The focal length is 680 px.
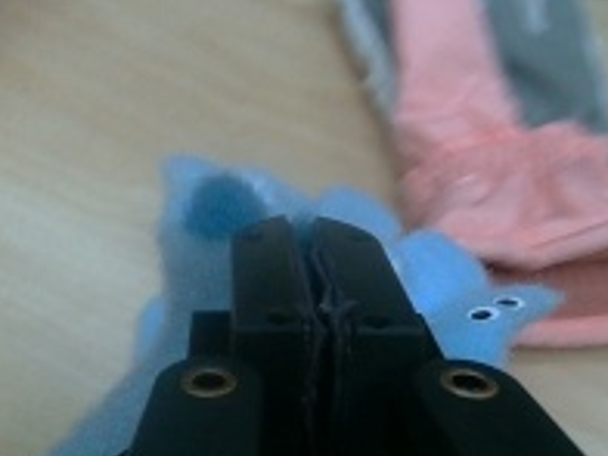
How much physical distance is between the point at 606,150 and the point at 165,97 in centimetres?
17.2

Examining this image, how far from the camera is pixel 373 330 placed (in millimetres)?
77

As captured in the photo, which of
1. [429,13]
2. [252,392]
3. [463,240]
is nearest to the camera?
[252,392]

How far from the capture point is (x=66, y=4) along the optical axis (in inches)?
12.73

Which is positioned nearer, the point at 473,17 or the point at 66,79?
the point at 473,17

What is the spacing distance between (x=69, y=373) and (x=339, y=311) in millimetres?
151

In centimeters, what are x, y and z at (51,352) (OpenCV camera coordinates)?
(-8.2, 4.0, 20.9)

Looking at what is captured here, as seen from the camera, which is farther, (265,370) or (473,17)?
(473,17)

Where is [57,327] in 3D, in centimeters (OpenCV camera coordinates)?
(-8.2, 3.3, 21.5)

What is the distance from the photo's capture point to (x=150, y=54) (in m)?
0.31

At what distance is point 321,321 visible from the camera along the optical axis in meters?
0.08

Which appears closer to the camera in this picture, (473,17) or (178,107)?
(473,17)

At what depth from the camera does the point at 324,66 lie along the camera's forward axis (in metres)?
0.31

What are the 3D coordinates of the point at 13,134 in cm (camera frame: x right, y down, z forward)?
(-11.9, -3.8, 26.6)

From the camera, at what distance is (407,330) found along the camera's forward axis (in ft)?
0.25

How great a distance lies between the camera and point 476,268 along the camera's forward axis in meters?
0.20

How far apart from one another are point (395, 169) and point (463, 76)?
0.04 meters

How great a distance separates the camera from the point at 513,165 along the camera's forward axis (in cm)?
22.9

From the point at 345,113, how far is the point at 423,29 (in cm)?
5.1

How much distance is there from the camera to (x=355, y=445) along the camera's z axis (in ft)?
0.26

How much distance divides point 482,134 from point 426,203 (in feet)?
0.10

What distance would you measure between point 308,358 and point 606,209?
0.16m

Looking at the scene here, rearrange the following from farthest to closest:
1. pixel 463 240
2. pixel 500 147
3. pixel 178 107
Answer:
pixel 178 107 → pixel 500 147 → pixel 463 240
